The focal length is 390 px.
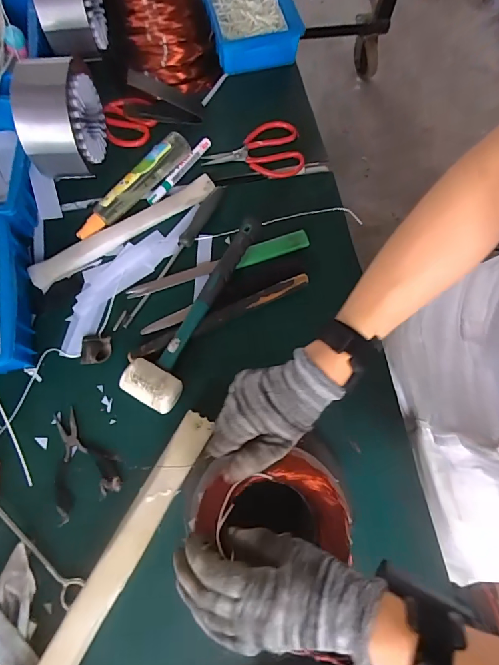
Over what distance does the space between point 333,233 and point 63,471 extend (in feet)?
1.607

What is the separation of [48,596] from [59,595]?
0.018m

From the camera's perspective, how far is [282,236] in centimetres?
56.5

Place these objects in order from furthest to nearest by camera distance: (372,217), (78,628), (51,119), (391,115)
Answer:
(391,115)
(372,217)
(51,119)
(78,628)

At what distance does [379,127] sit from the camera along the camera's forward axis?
1.576 m

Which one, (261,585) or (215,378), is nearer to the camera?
(261,585)

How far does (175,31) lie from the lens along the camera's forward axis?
61.3 cm

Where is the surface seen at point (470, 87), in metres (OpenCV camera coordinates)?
(0.918, -1.025, 1.631)

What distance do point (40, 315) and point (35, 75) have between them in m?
0.313

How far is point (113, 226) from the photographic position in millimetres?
559

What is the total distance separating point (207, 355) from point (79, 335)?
0.602 ft

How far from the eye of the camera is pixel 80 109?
0.494 meters

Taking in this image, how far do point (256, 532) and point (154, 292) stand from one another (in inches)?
13.35

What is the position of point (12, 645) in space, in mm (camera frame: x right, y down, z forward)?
(-258, 339, 419)

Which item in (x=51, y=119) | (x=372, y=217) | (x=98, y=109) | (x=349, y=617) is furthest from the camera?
(x=372, y=217)

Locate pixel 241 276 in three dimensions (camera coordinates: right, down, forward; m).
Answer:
(-0.012, -0.082, 0.557)

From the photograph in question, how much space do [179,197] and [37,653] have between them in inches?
23.28

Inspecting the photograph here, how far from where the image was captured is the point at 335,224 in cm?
57.7

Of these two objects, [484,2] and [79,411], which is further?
[484,2]

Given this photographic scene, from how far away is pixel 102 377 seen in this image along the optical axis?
0.520 meters

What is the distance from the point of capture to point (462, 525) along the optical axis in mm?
476

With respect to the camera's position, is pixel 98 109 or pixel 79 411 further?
pixel 98 109

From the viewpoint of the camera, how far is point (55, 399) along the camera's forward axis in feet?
1.681
